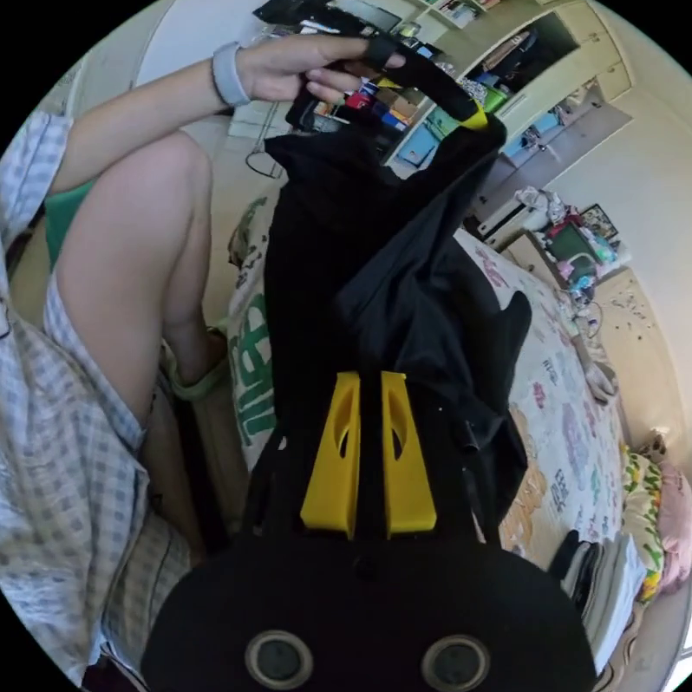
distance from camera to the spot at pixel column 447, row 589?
3.1 cm
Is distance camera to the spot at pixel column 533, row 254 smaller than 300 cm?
yes
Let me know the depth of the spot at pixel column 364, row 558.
4.0 cm
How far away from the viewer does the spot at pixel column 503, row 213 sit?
165.4 cm
